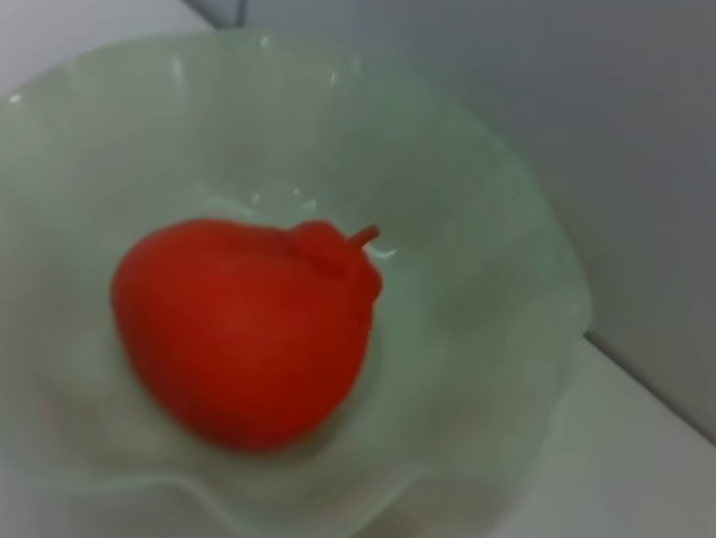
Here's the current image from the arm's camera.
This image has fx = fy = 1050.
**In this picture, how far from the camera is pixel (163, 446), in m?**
0.360m

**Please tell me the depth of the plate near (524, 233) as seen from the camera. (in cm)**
39.0cm

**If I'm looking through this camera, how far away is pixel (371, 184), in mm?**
431mm

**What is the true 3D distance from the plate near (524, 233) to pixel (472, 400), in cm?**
6.8cm

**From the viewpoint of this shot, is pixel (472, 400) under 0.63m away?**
Yes

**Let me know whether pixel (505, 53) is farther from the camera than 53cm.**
No

